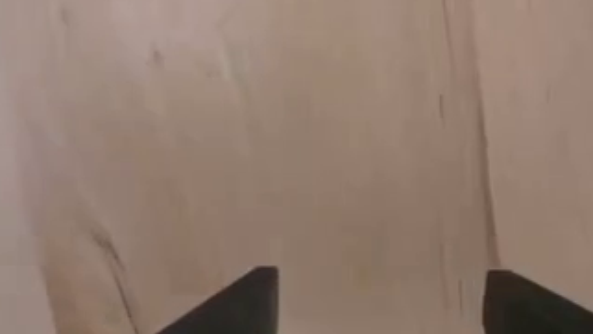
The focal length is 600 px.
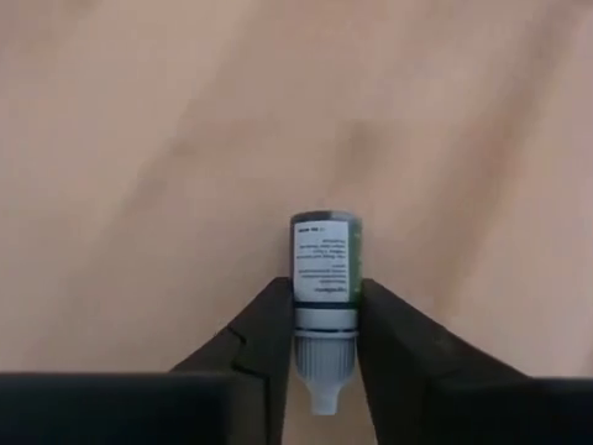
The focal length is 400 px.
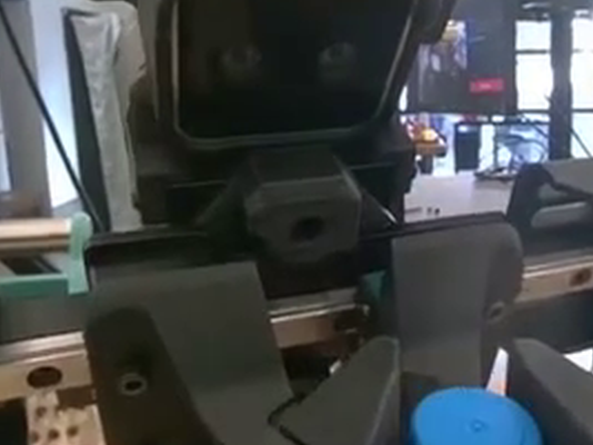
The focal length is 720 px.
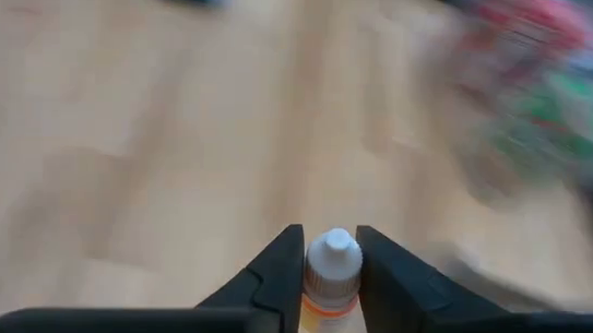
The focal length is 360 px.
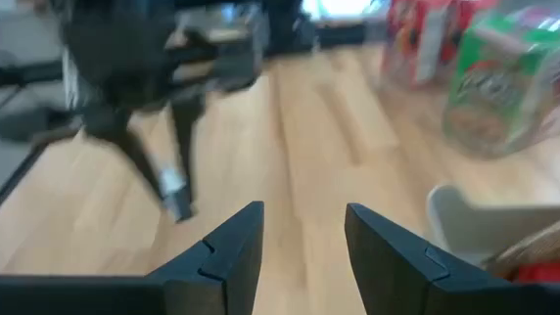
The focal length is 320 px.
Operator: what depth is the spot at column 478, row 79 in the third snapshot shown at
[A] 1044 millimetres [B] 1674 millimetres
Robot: A
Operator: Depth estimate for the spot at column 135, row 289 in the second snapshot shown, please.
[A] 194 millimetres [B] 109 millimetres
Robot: B
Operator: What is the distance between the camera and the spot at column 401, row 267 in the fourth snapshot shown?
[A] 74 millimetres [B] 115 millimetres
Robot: A
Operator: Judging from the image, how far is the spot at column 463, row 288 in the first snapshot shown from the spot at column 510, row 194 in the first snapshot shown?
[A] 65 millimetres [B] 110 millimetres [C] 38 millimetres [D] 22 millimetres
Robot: D
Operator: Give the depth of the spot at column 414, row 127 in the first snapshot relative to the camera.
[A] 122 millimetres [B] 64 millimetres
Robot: A
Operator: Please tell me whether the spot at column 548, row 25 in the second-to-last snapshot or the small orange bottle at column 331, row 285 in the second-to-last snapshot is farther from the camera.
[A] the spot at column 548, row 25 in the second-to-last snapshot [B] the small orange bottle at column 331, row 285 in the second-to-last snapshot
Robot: A
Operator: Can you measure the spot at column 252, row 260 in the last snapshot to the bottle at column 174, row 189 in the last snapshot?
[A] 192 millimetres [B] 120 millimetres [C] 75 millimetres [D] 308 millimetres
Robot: A
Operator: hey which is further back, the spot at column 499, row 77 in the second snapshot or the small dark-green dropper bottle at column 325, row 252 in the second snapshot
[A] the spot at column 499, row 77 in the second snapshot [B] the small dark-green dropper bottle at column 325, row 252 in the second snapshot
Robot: A
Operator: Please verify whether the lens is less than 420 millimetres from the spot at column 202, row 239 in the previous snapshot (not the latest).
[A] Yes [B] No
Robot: A
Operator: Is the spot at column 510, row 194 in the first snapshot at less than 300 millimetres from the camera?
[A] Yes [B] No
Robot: A
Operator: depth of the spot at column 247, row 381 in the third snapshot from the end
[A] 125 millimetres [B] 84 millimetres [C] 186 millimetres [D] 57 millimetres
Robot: A
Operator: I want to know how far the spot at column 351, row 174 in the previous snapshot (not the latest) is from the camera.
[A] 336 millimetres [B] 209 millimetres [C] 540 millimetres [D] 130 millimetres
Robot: A
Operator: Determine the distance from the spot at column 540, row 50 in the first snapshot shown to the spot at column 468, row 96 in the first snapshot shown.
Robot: 18 millimetres
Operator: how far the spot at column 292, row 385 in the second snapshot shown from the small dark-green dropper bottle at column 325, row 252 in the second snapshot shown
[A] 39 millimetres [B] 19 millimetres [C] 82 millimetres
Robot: A
